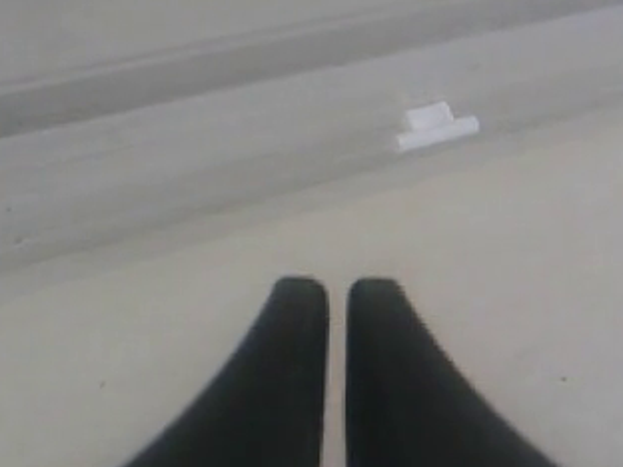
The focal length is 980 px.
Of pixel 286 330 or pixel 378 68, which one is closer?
pixel 286 330

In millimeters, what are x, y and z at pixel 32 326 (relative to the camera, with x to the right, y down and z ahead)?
(-77, 25, 280)

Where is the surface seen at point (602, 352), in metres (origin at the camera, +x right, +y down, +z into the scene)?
(0.092, 0.037, 0.315)

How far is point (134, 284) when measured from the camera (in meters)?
0.291

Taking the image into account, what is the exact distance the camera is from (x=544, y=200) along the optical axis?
13.25 inches

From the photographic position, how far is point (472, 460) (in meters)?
0.078

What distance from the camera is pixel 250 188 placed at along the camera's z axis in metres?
0.300

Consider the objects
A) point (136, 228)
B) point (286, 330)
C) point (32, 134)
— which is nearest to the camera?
point (286, 330)

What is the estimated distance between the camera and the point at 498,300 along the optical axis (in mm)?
315

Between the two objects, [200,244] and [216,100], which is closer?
[216,100]

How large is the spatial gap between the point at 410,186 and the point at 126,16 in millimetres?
145

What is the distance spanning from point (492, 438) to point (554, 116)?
0.926 ft

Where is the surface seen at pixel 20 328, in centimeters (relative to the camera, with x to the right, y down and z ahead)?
(-7.9, 2.5, 27.9)

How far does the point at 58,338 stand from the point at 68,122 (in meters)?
0.074

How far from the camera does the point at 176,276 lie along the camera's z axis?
0.969ft

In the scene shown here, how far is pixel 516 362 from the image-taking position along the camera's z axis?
307 millimetres

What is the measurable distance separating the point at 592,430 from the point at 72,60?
0.623ft

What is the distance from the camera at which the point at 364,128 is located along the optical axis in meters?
0.294

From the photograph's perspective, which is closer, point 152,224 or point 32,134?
point 32,134

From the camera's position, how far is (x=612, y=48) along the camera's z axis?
0.315 m

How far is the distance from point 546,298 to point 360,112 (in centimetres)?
9.1

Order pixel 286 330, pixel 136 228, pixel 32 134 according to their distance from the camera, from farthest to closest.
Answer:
pixel 136 228 > pixel 32 134 > pixel 286 330

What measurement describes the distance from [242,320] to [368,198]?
0.060m
